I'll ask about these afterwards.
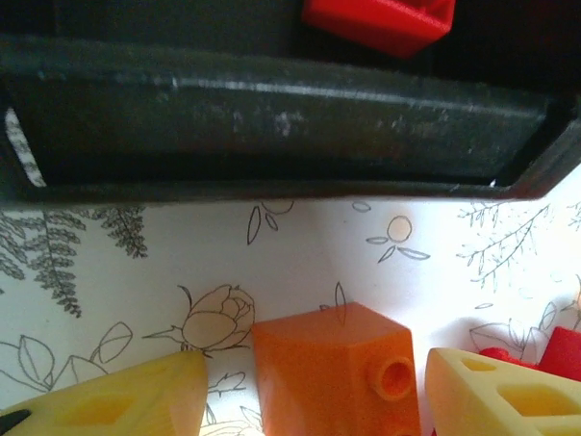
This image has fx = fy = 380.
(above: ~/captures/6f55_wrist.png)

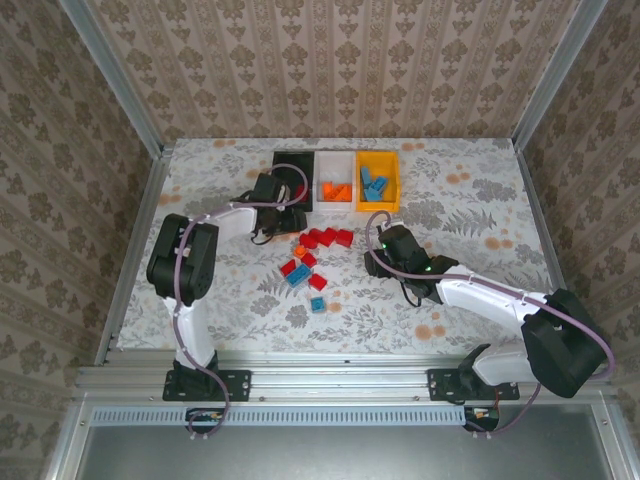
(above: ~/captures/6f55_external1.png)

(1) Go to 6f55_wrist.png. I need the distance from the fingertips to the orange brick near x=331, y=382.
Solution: approx. 1.9 centimetres
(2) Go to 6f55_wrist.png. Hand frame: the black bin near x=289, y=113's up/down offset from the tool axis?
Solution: 6.3 centimetres up
